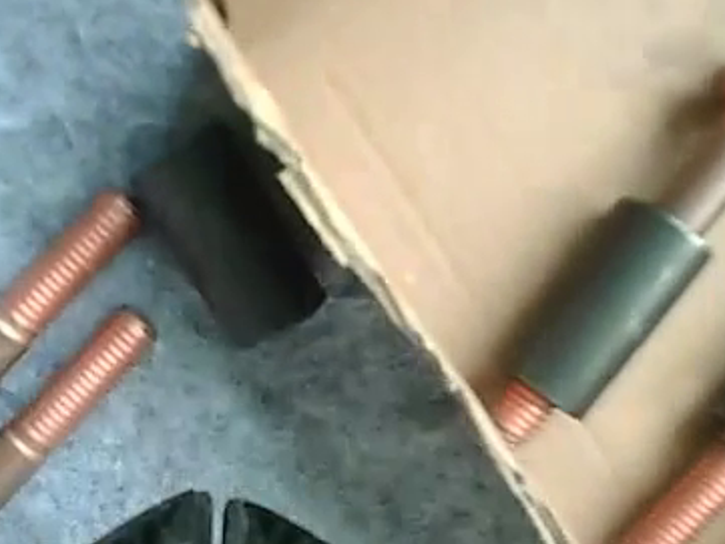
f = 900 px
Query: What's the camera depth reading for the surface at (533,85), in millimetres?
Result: 156
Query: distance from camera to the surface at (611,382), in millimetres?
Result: 153
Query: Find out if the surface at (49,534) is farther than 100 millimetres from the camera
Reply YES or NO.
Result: YES
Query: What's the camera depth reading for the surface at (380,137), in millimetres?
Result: 153
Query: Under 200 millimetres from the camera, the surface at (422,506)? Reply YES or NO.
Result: YES
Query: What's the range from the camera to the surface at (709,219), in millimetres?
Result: 152
